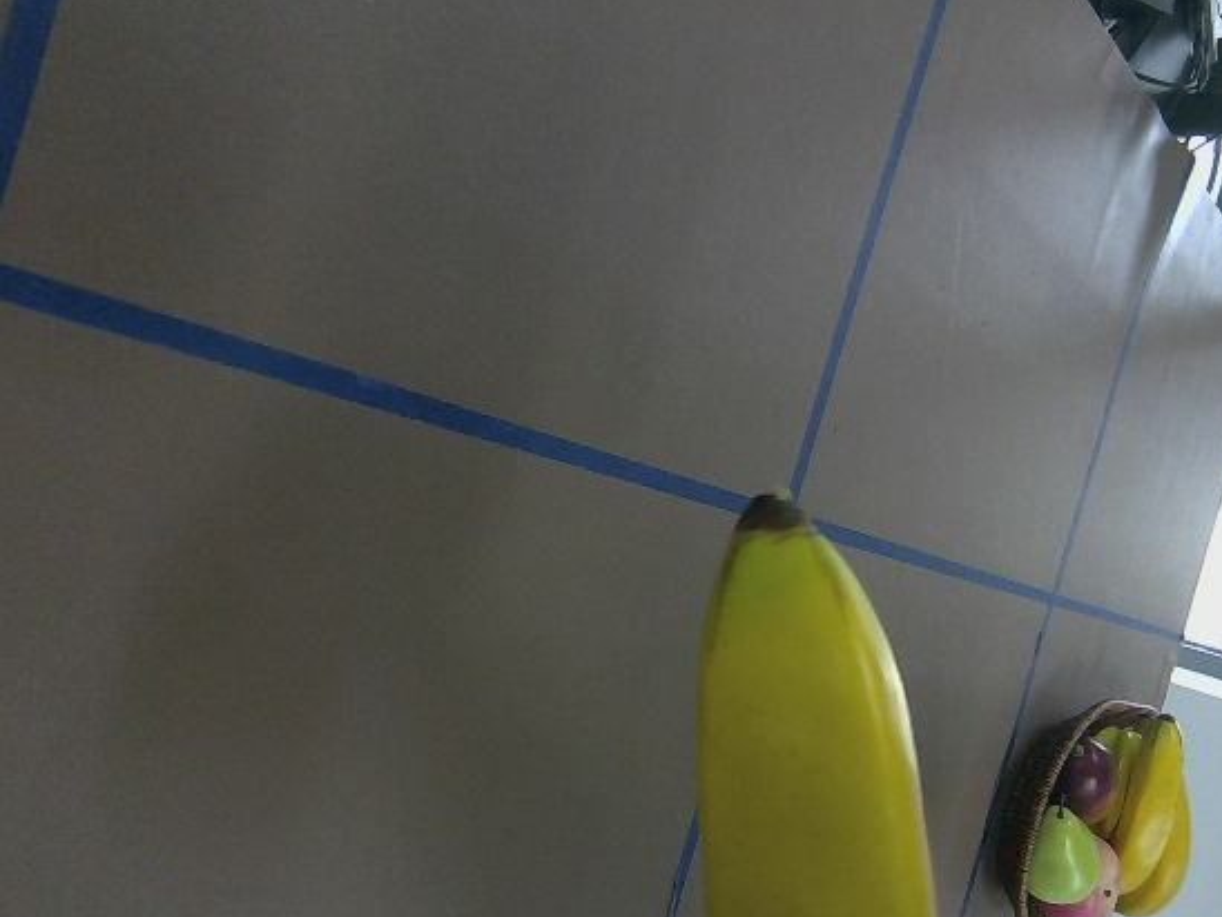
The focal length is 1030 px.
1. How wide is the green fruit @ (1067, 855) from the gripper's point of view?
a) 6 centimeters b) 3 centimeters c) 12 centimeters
a
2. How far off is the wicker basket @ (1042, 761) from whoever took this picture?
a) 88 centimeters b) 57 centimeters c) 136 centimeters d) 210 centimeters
a
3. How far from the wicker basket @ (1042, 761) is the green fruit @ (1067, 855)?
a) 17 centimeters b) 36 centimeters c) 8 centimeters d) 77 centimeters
c
